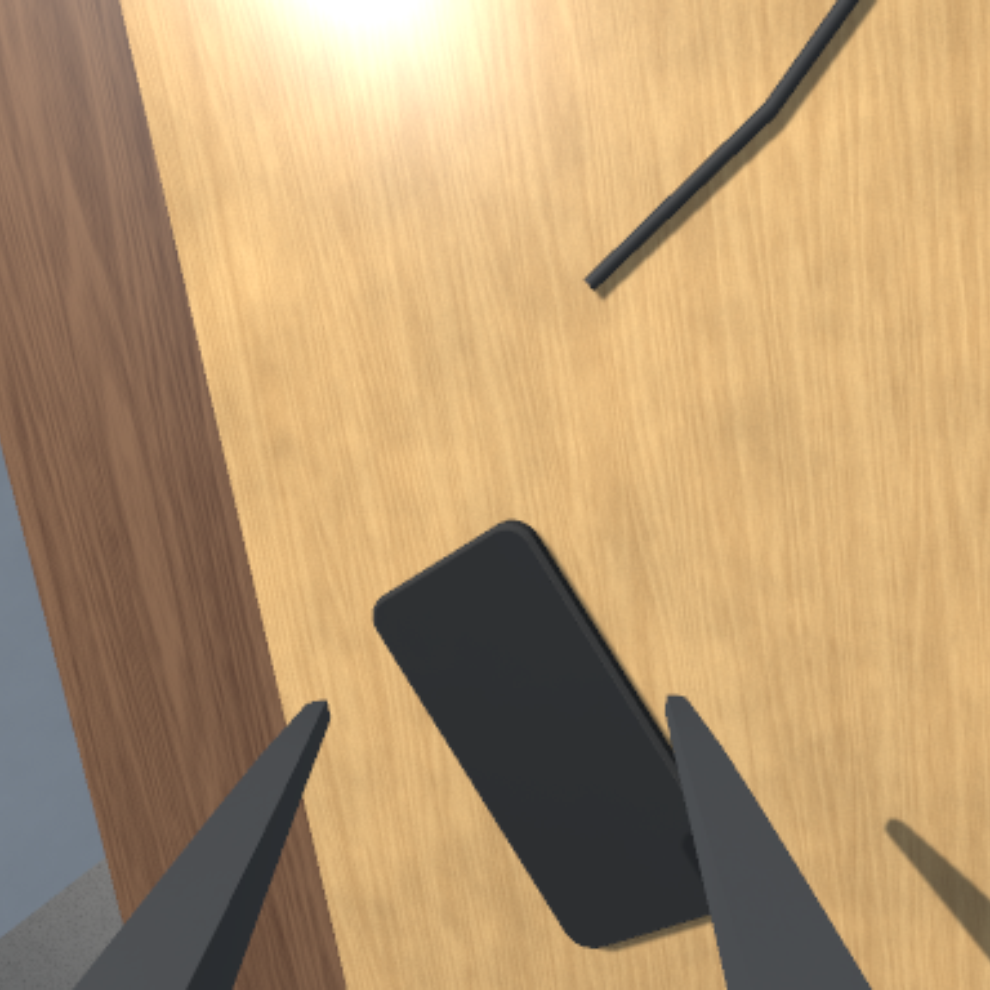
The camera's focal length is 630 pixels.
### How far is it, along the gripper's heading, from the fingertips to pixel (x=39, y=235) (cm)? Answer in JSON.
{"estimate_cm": 17.6}

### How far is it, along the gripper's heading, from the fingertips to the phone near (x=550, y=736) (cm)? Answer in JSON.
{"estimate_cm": 6.5}

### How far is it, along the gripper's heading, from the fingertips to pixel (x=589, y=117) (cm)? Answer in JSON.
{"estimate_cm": 11.6}

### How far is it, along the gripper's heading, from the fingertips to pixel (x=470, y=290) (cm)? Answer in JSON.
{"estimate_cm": 11.6}

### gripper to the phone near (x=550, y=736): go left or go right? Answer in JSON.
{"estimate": "right"}

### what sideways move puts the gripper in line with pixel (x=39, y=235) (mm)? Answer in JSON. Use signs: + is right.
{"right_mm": -189}

